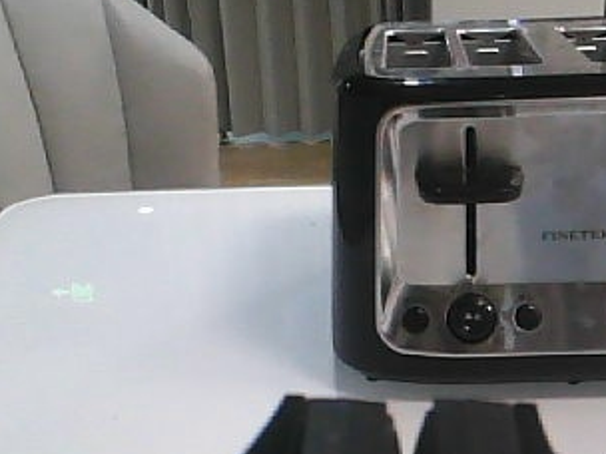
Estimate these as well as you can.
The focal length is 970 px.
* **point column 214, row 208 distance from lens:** 0.88 m
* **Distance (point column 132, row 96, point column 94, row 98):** 0.06 m
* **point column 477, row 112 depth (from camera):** 0.48 m
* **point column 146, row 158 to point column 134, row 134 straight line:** 0.04 m
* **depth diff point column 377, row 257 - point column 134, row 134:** -1.16 m
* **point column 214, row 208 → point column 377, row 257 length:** 0.39 m
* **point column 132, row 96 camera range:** 1.65 m
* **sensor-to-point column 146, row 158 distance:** 1.68 m
